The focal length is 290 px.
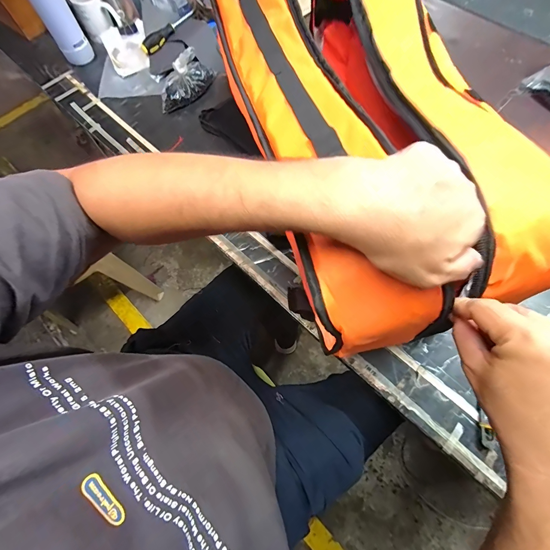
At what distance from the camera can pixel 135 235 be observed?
0.256 meters

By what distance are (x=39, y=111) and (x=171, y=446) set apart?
8.075ft

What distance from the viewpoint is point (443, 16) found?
0.765 m

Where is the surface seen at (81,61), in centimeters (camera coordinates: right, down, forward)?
(-54.4, -60.0, 80.3)

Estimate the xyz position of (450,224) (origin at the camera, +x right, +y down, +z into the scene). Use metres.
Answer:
(0.114, -0.033, 0.186)

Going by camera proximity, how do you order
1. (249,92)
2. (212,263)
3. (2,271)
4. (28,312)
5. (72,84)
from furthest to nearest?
(212,263) → (72,84) → (249,92) → (28,312) → (2,271)

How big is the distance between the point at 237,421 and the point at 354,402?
0.332m

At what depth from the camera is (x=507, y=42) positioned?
2.491ft

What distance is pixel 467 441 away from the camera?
445mm

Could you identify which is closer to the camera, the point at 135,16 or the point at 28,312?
the point at 28,312

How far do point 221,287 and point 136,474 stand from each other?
49.6cm

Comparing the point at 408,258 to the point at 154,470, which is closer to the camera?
the point at 408,258

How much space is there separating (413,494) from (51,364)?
4.312 feet

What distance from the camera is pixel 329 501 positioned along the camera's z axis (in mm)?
488

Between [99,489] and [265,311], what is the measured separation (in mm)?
579

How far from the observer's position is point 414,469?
1.093 metres

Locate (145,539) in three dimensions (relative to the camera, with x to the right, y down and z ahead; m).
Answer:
(-0.085, 0.174, 0.188)

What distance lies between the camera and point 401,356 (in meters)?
0.494

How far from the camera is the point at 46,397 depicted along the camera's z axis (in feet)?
0.676

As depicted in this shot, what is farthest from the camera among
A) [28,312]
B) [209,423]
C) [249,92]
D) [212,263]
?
[212,263]

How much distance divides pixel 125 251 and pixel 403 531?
165.7cm

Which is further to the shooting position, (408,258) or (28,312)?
(28,312)

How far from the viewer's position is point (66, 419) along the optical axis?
18.9 cm
